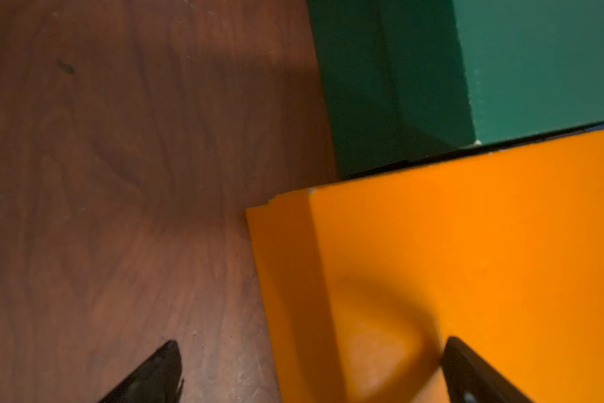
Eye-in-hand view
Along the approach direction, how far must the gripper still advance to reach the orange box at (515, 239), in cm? 3.2 centimeters.
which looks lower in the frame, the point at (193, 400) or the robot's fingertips The point at (193, 400).
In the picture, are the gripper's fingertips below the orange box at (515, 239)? Yes.
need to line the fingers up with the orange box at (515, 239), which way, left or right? Right.
